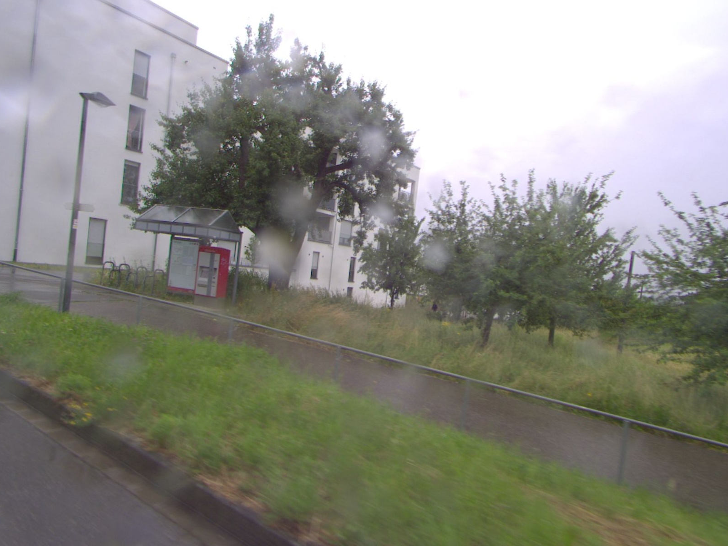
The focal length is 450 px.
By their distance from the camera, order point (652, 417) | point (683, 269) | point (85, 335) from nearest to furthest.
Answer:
point (85, 335), point (652, 417), point (683, 269)

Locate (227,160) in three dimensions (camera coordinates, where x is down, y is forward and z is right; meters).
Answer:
(-4.19, 17.88, -5.30)

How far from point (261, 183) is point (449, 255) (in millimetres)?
6550

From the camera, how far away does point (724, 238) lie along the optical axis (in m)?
11.1

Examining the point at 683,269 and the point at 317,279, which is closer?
the point at 683,269

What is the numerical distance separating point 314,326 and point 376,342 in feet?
6.52

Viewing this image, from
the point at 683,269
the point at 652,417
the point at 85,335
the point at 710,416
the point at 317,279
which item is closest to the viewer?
the point at 85,335

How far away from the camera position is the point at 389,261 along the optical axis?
24.5m

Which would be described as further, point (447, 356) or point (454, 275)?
point (454, 275)

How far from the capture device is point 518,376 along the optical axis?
10.5m

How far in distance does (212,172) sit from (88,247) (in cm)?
1447

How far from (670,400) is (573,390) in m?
1.92

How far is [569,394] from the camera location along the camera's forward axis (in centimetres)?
987

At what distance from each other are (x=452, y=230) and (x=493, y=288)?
362 cm

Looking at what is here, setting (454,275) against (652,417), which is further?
(454,275)

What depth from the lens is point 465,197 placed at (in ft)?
52.0

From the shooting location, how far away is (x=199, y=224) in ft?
45.2

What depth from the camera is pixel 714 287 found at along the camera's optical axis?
11.3m

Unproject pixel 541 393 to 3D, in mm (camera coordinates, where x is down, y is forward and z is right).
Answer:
(2552, 9643, 3911)

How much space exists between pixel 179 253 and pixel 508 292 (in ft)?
36.1

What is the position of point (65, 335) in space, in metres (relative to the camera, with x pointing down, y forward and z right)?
(0.77, 5.92, -3.82)

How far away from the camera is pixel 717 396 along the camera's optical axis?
11006 millimetres

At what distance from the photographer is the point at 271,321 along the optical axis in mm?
12590
